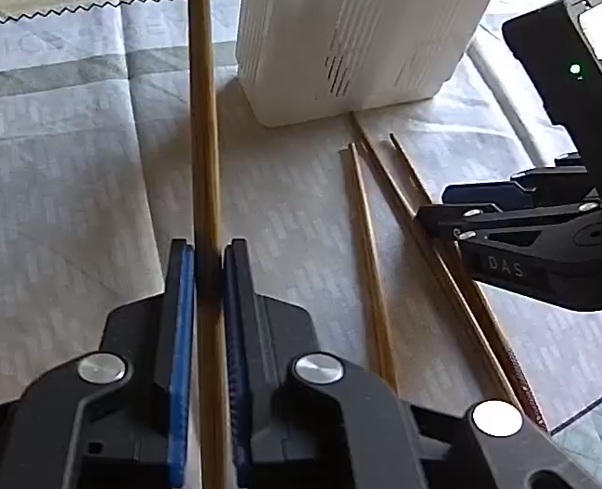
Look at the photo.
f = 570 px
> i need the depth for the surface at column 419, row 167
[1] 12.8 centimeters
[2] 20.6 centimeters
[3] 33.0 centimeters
3
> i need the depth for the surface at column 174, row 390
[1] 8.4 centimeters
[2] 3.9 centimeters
1
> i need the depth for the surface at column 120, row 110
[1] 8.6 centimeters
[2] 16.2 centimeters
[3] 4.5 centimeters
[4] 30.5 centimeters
4
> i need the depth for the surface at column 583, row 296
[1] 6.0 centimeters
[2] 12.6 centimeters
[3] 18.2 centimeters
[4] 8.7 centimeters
3
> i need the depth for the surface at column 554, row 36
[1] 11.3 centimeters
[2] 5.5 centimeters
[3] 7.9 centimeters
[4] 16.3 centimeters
4
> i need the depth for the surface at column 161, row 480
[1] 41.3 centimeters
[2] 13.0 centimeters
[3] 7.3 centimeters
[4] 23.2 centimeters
3
